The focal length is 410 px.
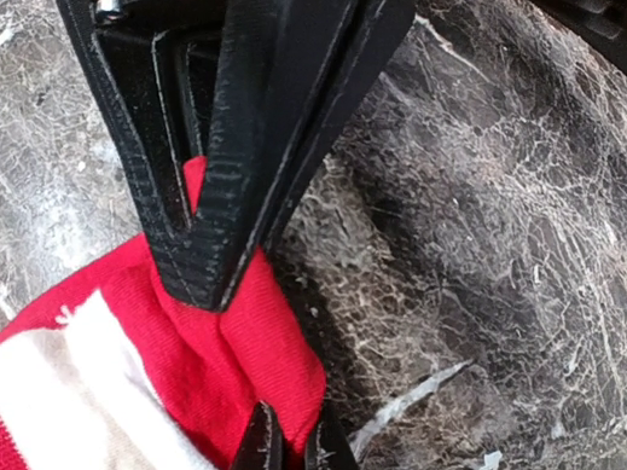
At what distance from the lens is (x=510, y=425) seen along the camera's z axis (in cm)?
10.4

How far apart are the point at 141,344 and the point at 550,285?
0.118 metres

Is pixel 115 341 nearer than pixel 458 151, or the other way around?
pixel 115 341

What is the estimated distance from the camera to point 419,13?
0.140 meters

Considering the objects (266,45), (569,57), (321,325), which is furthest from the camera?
(569,57)

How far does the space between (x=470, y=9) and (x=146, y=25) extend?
0.131m

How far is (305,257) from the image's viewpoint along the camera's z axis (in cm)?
11.1

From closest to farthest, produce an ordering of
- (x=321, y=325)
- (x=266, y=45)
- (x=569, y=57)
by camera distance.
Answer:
(x=266, y=45) → (x=321, y=325) → (x=569, y=57)

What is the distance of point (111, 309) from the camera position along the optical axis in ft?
0.289

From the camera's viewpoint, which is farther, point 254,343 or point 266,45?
point 254,343

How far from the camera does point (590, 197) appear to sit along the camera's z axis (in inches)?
4.99

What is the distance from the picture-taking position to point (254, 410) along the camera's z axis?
7.7cm

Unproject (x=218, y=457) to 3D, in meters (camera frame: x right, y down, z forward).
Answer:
(-0.021, 0.050, 0.083)

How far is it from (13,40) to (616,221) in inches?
9.52

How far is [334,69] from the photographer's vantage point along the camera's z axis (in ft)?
0.243

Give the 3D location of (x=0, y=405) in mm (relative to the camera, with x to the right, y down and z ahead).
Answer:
(-75, 41, 74)

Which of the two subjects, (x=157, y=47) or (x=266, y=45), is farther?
(x=157, y=47)

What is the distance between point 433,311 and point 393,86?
0.072m

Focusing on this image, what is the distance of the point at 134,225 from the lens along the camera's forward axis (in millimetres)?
108

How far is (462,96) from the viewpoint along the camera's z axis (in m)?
0.131

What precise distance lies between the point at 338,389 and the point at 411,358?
2.1cm

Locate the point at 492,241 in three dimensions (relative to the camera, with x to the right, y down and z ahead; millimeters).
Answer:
(54, 2, 118)

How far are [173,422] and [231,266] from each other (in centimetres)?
3.8
